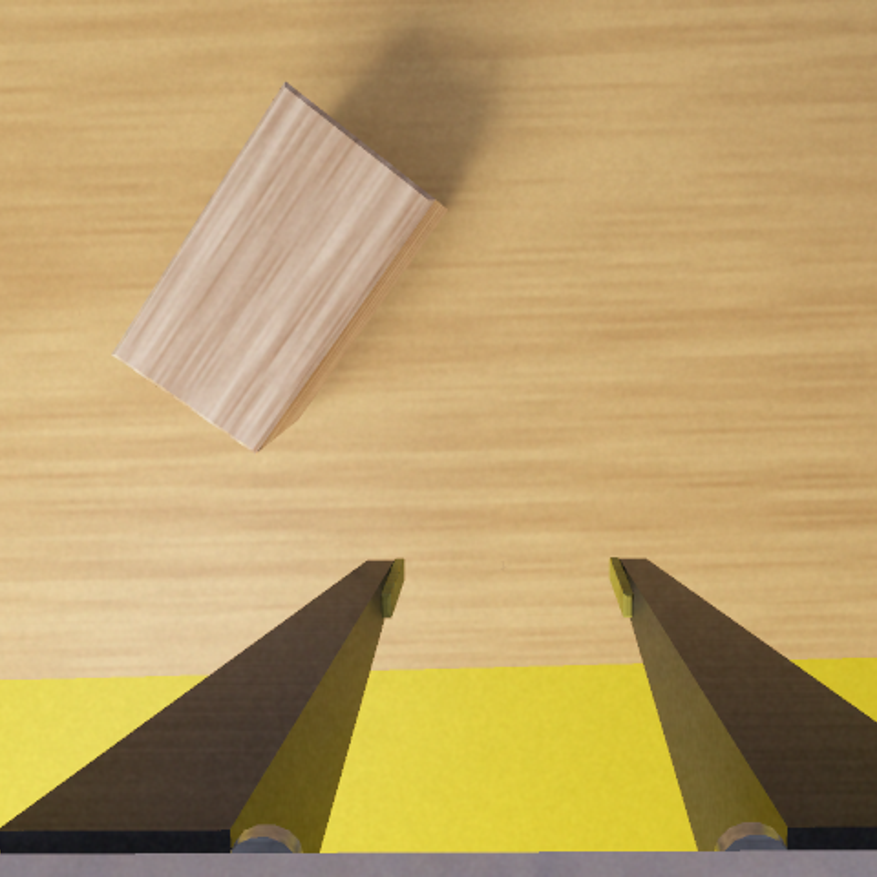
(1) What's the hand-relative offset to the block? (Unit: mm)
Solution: Shift 61 millimeters to the left, 57 millimeters up and 67 millimeters forward.
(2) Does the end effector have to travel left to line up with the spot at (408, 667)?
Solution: yep
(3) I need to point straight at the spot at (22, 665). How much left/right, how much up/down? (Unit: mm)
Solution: The move is 184 millimeters to the left and 88 millimeters down.
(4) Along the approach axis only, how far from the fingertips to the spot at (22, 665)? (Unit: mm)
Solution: About 120 millimeters.
